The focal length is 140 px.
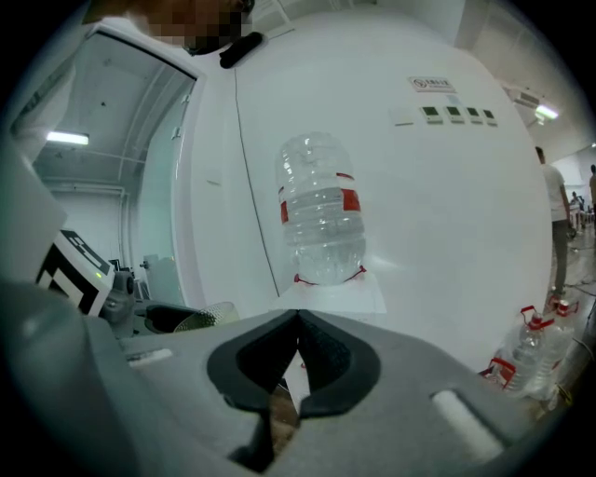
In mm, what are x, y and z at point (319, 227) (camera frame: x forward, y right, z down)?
(341, 52, -25)

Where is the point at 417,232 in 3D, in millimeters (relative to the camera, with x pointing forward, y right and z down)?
(444, 456, -22)

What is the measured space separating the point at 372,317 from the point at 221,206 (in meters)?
0.900

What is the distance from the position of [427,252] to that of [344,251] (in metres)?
0.395

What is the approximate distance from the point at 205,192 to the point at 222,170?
216 mm

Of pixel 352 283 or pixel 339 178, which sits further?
pixel 352 283

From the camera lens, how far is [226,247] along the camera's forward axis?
31.12 inches

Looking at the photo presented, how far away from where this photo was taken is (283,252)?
0.656 metres

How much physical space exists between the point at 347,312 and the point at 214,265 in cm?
71.6

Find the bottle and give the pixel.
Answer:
(320, 210)

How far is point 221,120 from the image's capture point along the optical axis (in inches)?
31.07

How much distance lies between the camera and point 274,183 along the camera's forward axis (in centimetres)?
65.9

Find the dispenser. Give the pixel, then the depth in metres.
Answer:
(326,299), 0.343 metres

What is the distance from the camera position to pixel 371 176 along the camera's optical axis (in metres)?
0.501

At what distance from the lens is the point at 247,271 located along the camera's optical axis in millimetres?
752

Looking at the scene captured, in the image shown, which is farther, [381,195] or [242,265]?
[242,265]

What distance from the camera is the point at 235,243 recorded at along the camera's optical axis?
77.7cm

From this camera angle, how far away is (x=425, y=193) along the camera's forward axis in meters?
0.423

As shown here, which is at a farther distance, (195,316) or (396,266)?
(396,266)
